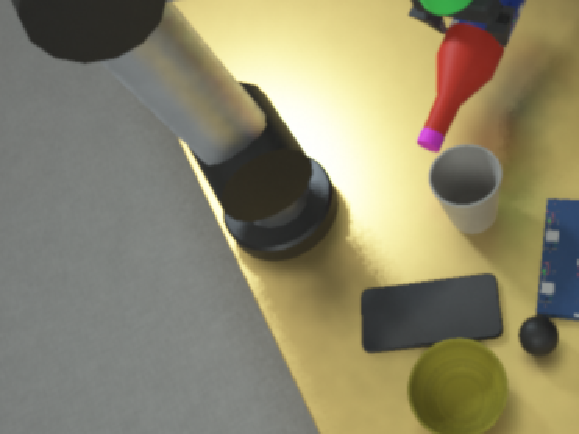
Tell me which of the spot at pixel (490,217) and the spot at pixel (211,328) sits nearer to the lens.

The spot at pixel (490,217), I think.

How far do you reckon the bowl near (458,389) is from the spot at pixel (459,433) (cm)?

It's about 5.0 cm.

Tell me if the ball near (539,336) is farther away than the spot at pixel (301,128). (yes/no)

no

